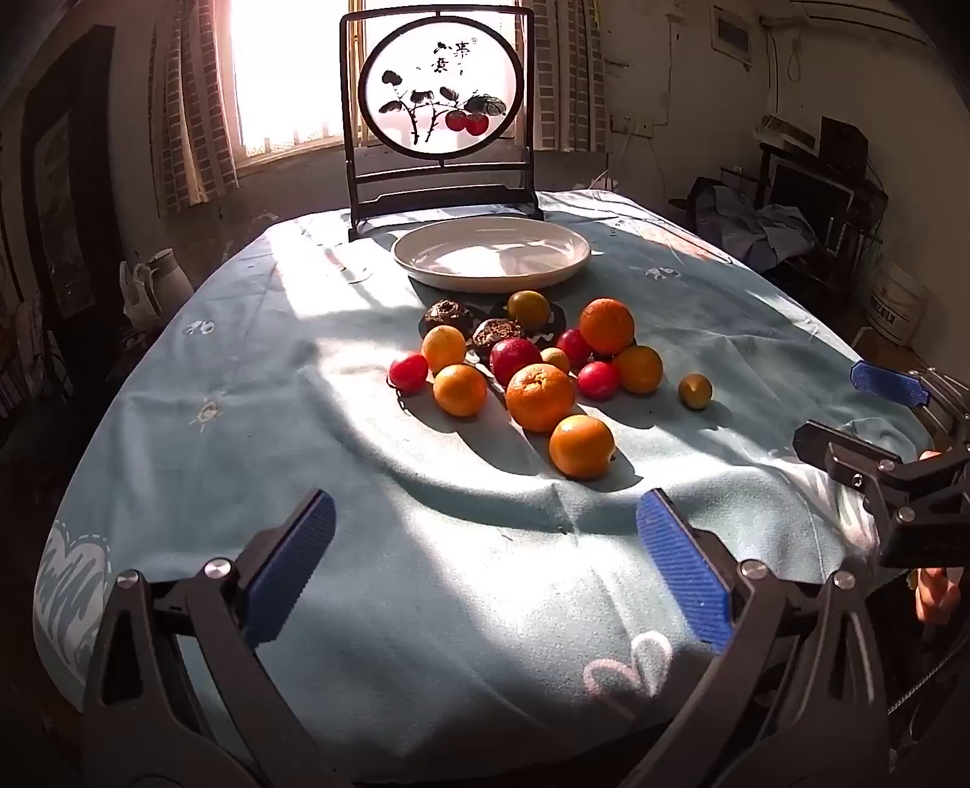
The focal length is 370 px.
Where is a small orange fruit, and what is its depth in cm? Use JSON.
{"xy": [604, 321], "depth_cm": 27.7}
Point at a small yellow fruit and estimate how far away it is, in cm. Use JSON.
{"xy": [442, 348], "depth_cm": 29.0}
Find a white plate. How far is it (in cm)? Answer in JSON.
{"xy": [476, 253], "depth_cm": 50.3}
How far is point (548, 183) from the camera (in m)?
1.230
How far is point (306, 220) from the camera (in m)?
0.742
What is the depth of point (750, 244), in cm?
91.7
